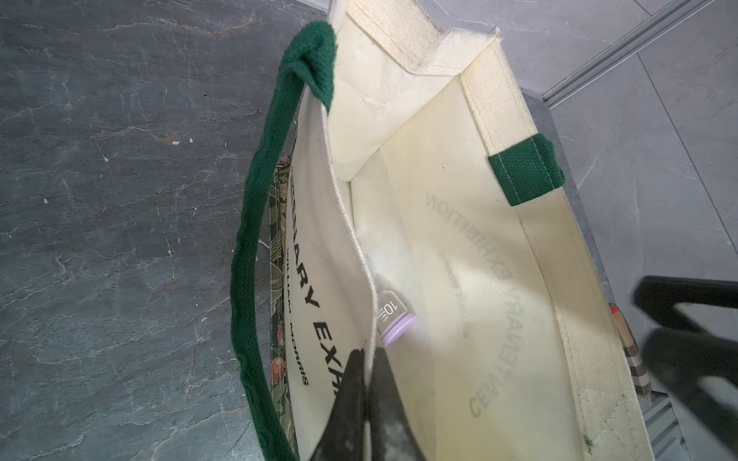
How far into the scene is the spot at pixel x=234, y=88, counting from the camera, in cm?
32.2 cm
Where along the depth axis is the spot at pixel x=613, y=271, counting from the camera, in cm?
64.3 cm
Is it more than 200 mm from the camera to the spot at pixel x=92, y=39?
yes
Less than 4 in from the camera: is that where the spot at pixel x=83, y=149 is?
no
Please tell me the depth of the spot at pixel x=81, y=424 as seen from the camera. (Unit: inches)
7.7 in
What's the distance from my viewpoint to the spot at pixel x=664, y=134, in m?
0.561 m
